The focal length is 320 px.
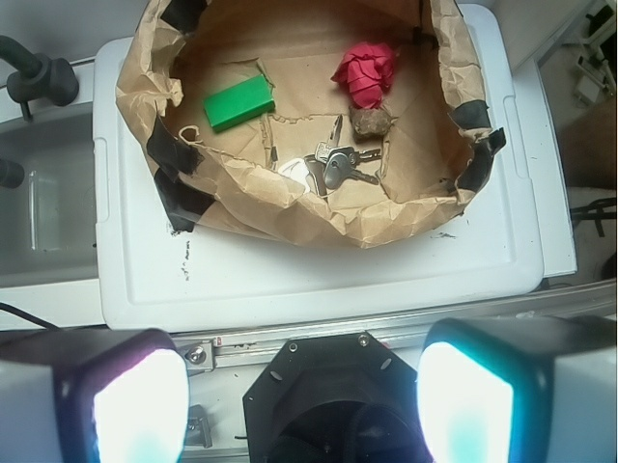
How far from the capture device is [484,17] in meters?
0.304

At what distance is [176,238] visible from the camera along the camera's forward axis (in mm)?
290

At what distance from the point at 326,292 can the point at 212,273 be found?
10.4cm

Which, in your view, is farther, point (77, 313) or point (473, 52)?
point (77, 313)

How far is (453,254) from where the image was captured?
0.288m

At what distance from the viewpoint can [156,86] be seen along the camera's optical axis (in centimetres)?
20.3

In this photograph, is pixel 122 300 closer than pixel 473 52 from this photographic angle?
No

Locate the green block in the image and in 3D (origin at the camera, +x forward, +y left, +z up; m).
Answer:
(238,103), at (0.288, 0.051, 0.121)

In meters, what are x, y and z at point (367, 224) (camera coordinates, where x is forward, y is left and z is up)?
(0.186, -0.043, 0.007)

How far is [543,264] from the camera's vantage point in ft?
0.944

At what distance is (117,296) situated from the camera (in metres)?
0.287

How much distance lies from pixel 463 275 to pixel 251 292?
19.4 cm

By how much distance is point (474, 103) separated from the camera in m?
0.194

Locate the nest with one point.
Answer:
(290, 199)

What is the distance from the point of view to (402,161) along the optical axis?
0.295 metres

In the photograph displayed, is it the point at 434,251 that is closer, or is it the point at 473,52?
the point at 473,52

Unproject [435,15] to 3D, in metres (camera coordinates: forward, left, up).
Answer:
(0.199, -0.094, 0.146)

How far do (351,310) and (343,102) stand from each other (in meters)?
0.195

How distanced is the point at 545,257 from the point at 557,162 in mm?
99
